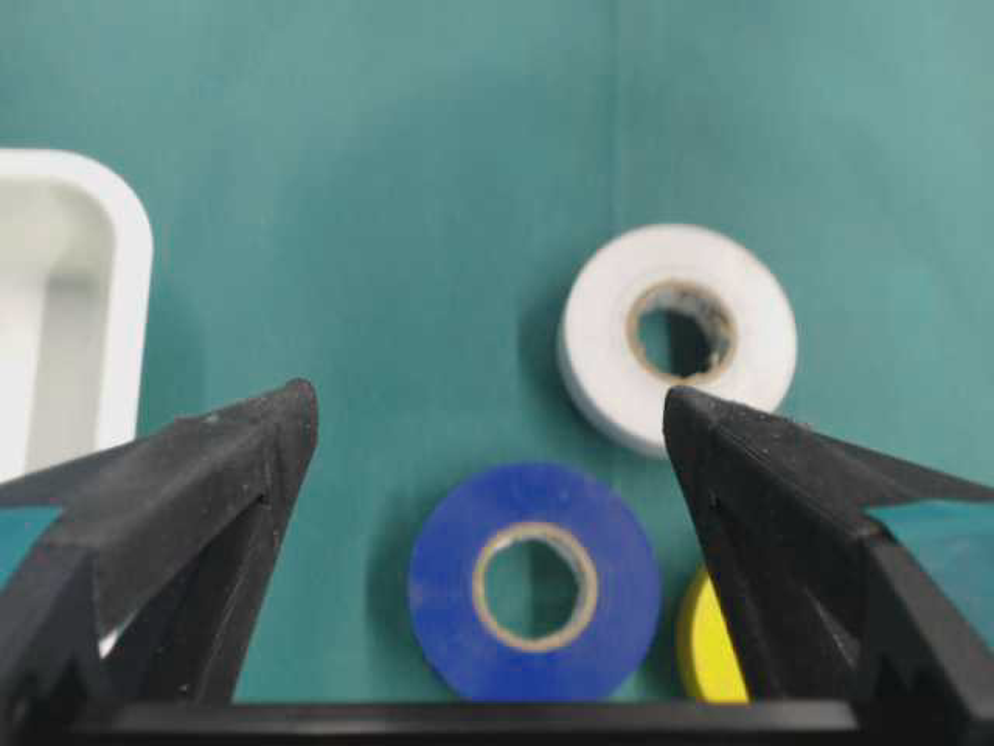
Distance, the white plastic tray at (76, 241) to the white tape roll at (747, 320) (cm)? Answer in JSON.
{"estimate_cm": 21.4}
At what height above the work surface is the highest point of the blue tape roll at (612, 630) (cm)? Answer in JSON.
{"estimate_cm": 1.9}
